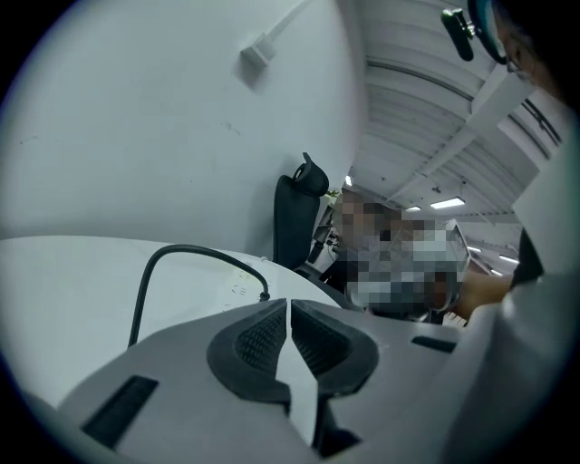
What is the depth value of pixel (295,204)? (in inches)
26.3 in
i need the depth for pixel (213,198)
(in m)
0.423 m
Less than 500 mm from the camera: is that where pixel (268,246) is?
Nope
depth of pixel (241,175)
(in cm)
47.5 cm
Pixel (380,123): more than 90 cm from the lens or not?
Yep
